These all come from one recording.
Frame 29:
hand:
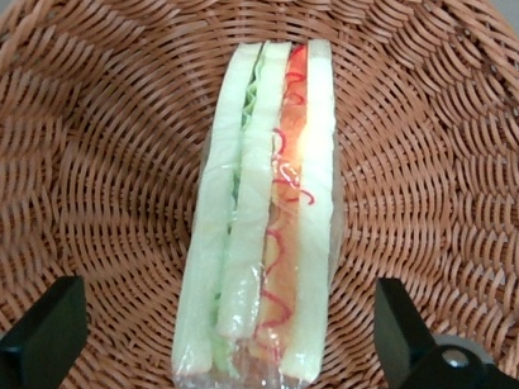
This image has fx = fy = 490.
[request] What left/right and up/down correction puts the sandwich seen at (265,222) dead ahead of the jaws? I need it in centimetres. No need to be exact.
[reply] Right 1 centimeter, up 2 centimeters
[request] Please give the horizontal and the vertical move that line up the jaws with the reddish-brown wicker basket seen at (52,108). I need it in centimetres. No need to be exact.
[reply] Left 10 centimeters, up 5 centimeters
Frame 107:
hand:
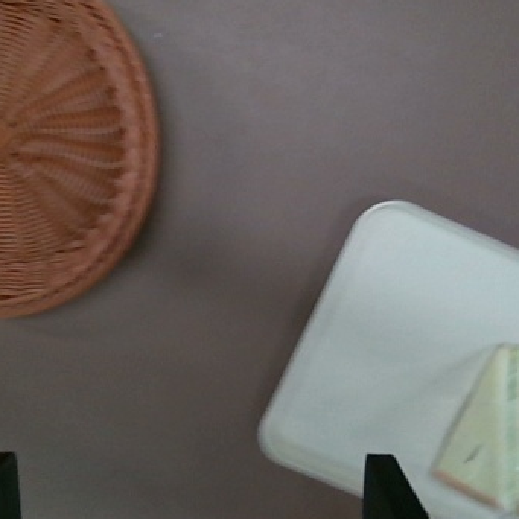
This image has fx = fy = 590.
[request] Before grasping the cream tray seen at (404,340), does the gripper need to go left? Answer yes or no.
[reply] No
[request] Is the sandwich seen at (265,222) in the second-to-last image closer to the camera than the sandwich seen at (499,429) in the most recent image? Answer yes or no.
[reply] Yes
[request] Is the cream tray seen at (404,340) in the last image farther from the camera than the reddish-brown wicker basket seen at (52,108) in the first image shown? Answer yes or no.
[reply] Yes
